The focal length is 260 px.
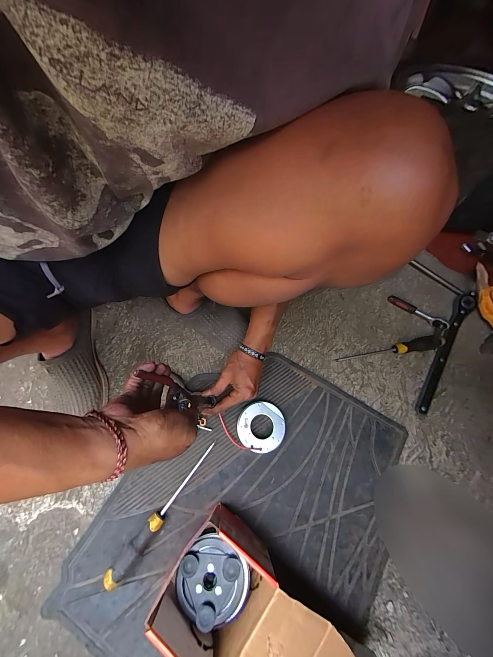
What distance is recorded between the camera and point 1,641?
0.39 m

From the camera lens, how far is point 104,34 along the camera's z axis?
0.356 ft

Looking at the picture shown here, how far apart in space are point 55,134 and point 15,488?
229 millimetres

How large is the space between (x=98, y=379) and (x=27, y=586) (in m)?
0.34

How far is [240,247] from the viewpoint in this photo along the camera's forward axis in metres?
0.20

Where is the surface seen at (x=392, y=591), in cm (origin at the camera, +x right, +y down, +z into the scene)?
(24.6, 44.2, 43.1)

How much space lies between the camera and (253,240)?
0.636 feet

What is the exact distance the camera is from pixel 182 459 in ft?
1.60

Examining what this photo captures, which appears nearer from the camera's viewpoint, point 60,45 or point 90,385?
point 60,45

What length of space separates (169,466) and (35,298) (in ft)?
1.19

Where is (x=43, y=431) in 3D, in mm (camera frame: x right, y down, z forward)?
(-136, 69, 171)

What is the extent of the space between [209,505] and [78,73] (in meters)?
0.56

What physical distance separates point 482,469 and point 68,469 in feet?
2.27

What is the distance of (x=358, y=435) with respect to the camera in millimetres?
522

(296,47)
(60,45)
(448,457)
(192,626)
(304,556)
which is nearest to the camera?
(60,45)

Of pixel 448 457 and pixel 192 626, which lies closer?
pixel 192 626

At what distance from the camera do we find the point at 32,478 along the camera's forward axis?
0.512ft

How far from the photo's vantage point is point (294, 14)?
0.14m

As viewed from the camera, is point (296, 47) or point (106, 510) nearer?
point (296, 47)

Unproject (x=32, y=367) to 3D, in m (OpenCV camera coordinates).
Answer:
(-0.450, 0.081, 0.540)

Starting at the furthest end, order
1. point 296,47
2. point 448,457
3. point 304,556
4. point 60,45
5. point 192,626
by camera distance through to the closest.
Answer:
point 448,457 → point 304,556 → point 192,626 → point 296,47 → point 60,45

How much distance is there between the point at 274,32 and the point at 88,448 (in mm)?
285

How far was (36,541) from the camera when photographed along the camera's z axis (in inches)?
17.41
